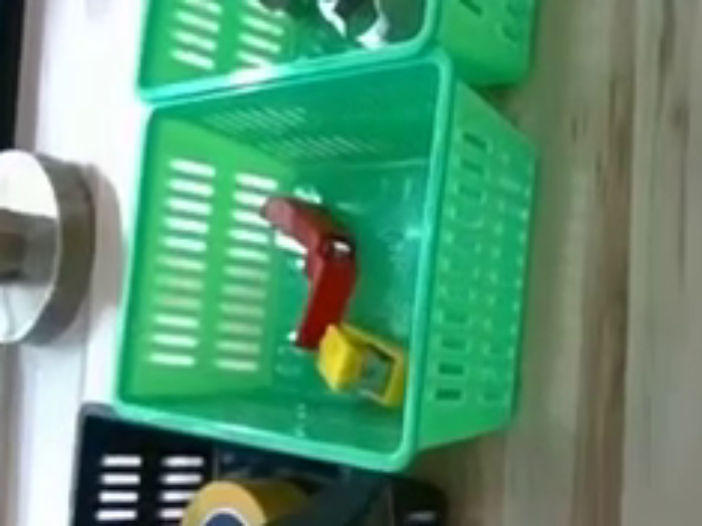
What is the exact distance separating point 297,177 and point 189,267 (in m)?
0.054

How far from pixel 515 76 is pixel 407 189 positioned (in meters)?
0.061

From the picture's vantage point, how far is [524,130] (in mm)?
314

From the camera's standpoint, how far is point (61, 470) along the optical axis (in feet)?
1.684

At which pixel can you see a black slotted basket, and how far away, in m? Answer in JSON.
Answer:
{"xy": [117, 524], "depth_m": 0.389}

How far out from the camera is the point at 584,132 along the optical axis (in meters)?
0.295

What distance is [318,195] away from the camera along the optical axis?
15.10 inches

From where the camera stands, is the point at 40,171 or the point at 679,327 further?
the point at 40,171

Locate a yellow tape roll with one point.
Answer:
[228,509]

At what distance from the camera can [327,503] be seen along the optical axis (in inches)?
3.81

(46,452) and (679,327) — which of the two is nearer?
(679,327)

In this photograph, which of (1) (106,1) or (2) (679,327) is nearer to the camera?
(2) (679,327)

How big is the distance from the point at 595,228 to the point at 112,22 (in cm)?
33.1

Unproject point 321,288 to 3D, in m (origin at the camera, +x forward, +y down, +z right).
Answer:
(0.354, 0.010, -0.009)

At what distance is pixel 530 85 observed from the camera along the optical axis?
1.030 feet

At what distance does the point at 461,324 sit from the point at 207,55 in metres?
0.171

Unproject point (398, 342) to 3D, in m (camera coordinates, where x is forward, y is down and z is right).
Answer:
(0.337, 0.027, 0.018)

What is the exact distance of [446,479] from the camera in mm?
316

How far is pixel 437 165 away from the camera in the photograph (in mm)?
259
